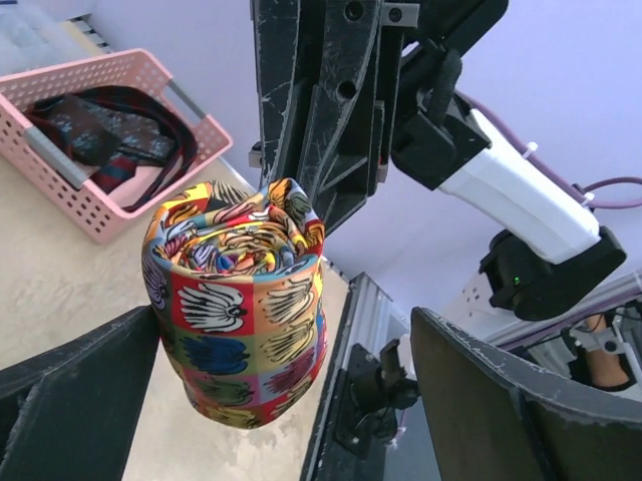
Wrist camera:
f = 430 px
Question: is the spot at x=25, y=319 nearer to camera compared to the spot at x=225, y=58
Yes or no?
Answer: Yes

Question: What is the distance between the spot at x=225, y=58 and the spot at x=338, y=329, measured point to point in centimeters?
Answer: 53.5

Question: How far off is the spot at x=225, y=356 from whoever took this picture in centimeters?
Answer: 12.6

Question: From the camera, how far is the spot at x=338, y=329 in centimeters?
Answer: 81.0

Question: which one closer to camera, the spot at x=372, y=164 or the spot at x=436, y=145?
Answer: spot at x=372, y=164

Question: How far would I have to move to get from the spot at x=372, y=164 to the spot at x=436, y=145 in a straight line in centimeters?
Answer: 10.3

